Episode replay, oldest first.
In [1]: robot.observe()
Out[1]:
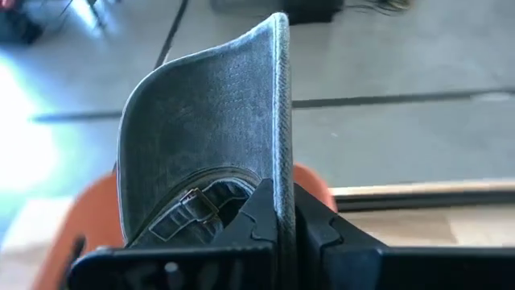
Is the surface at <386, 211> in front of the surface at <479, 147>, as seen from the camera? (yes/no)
Yes
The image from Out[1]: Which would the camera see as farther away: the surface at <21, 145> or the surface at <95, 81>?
The surface at <95, 81> is further away.
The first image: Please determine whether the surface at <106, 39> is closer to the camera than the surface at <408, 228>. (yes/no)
No
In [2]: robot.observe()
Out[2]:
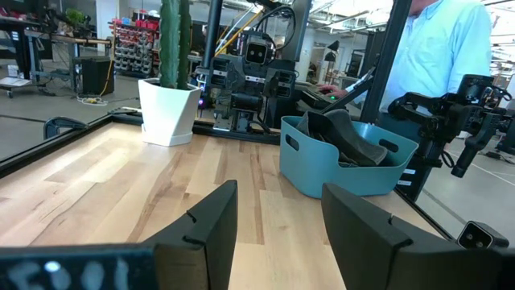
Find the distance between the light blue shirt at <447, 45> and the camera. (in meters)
Close to 0.93 m.
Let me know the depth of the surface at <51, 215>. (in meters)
Close to 0.33 m.
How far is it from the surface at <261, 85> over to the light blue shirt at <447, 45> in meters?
Somewhere around 0.74 m.
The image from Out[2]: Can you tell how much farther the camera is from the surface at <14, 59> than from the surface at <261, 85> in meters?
Just about 2.32 m.
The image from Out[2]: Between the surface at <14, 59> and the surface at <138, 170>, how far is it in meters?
I'd say 3.80 m.
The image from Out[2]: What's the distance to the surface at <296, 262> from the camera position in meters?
About 0.33 m from the camera.
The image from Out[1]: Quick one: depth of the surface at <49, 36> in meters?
Approximately 2.92 m.
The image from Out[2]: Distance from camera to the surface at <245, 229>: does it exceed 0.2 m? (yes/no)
Yes
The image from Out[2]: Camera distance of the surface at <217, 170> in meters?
About 0.54 m from the camera.
